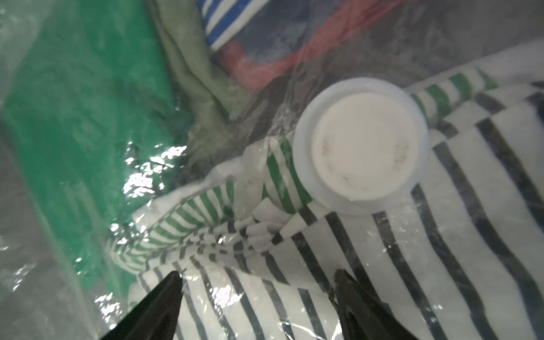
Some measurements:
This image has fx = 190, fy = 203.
Operator: does the camera sit more than 50 millimetres from point (463, 144)
Robot: Yes
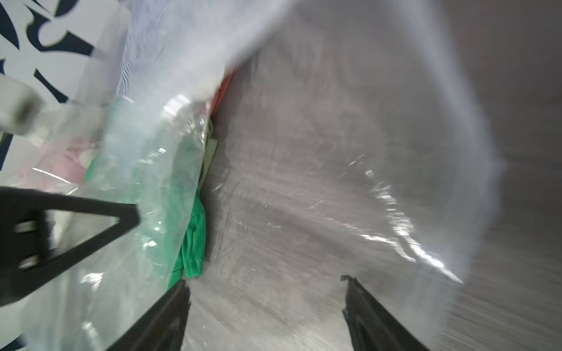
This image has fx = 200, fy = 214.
Operator: does the camera sit more than 100 millimetres from the green ribbed garment at (194, 243)
Robot: Yes
